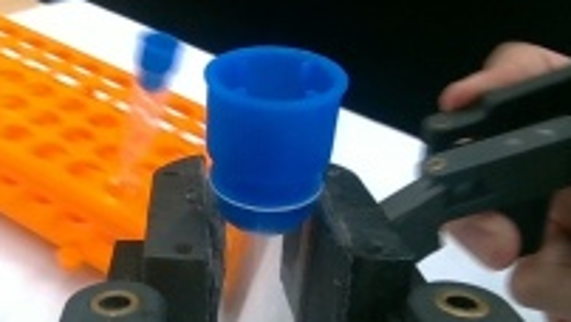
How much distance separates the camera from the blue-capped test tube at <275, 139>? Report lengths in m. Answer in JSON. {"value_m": 0.081}
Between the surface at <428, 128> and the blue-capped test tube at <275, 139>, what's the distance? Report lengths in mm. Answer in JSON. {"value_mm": 136}
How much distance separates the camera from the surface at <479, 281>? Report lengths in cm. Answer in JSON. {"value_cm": 37.8}
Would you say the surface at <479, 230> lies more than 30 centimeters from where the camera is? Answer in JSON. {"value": false}
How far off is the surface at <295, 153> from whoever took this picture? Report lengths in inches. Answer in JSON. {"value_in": 3.3}
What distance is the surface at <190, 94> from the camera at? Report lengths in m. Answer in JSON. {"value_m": 0.485}
